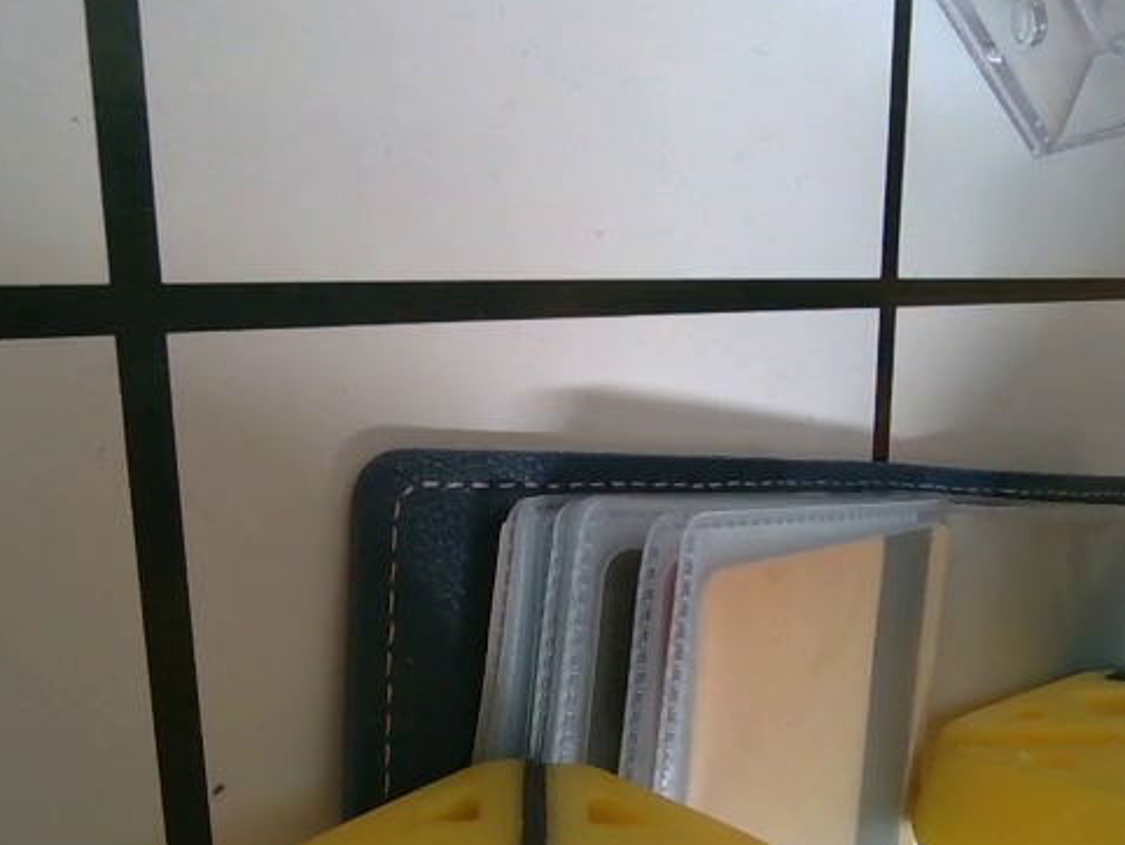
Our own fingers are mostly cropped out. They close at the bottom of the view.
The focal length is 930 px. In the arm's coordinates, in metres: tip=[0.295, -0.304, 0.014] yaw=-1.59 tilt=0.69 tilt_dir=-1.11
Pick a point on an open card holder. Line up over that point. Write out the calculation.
Open card holder: pixel (414, 610)
Going straight down, the gripper lands at: (486, 777)
Gap right in the picture ≈ -0.010 m
Gap up in the picture ≈ 0.022 m
Picture right, in the arm's axes = (cos(yaw), sin(yaw)) = (cos(-1.59), sin(-1.59)) = (-0.019, -1.000)
Picture up, in the arm's axes = (-sin(yaw), cos(yaw)) = (1.000, -0.019)
Move = gap right × picture right + gap up × picture up = -0.010 × (-0.019, -1.000) + 0.022 × (1.000, -0.019) = (0.022, 0.010) m
Target = tip + move = (0.295, -0.304) + (0.022, 0.010) = (0.317, -0.294) m
Length of the move = √(0.022² + 0.010²) = 0.024 m
Already lined up (within 0.02 m)? 0.024 ≥ 0.02, so no
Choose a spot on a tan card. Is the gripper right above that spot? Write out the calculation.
Tan card: pixel (787, 692)
Going straight down, the gripper lands at: (486, 777)
Gap right in the picture ≈ 0.032 m
Gap up in the picture ≈ 0.007 m
Picture right, in the arm's axes = (cos(yaw), sin(yaw)) = (cos(-1.59), sin(-1.59)) = (-0.019, -1.000)
Picture up, in the arm's axes = (-sin(yaw), cos(yaw)) = (1.000, -0.019)
Move = gap right × picture right + gap up × picture up = 0.032 × (-0.019, -1.000) + 0.007 × (1.000, -0.019) = (0.006, -0.032) m
Target = tip + move = (0.295, -0.304) + (0.006, -0.032) = (0.301, -0.336) m
Length of the move = √(0.006² + (-0.032)²) = 0.033 m
Lined up (within 0.02 m)? 0.033 ≥ 0.02, so no
